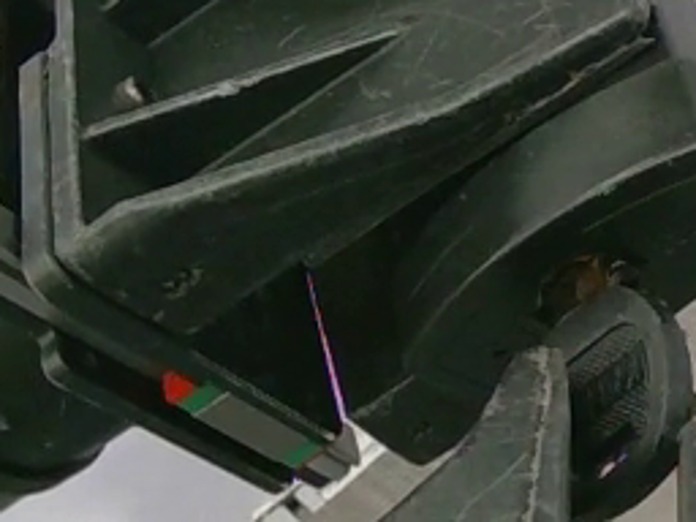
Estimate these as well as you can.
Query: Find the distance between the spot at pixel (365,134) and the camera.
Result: 15.5 centimetres
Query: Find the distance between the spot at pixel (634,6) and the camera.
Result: 15.0 centimetres
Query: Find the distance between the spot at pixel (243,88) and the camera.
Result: 17.4 centimetres
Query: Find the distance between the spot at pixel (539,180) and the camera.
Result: 15.1 centimetres
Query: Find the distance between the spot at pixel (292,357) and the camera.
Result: 19.5 centimetres
